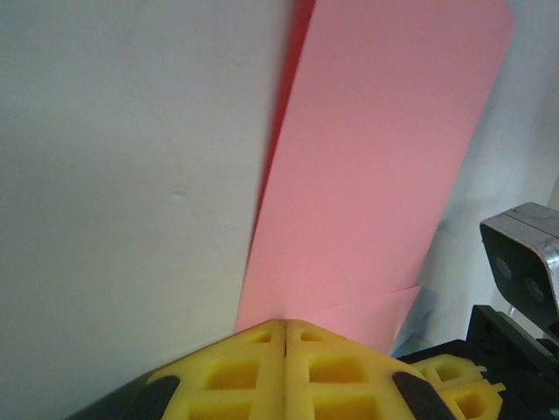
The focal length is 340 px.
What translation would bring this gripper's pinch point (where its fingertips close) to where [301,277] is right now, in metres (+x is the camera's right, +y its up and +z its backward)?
(0.004, 0.016, 0.000)

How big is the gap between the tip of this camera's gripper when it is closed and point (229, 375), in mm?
24

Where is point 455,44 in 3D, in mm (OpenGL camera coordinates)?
(58, 55, -113)

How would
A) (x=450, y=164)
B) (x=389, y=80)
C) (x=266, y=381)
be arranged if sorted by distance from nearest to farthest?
(x=266, y=381) → (x=389, y=80) → (x=450, y=164)

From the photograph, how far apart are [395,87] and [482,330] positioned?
14.6cm

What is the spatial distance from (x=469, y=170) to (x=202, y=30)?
0.16 meters

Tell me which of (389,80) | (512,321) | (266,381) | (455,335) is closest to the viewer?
(266,381)

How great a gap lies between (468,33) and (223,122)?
0.340ft

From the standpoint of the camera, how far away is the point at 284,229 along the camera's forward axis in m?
0.08

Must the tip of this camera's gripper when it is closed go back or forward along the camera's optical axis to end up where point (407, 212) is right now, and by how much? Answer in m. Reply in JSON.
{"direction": "forward", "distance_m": 0.035}

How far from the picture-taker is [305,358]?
0.229ft

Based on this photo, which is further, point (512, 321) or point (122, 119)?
point (512, 321)

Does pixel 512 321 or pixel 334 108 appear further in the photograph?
pixel 512 321

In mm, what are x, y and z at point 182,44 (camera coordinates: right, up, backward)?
(-15, 25, -52)

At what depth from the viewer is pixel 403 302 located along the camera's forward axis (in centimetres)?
15.6

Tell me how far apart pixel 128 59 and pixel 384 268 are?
0.11 metres

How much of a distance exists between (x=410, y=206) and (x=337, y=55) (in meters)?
0.07

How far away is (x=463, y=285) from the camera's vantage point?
0.800 feet

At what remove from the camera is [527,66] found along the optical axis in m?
0.20

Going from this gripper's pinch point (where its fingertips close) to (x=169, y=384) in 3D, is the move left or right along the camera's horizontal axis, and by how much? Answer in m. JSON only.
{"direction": "left", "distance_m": 0.021}

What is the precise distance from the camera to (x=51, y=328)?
0.05 m

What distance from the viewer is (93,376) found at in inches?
2.28

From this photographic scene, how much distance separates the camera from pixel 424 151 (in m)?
0.12

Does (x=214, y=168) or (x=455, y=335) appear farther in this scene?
(x=455, y=335)

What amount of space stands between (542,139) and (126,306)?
365 mm

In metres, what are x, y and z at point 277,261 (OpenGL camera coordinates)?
(-0.001, -0.013, -0.084)

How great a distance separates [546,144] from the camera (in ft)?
1.06
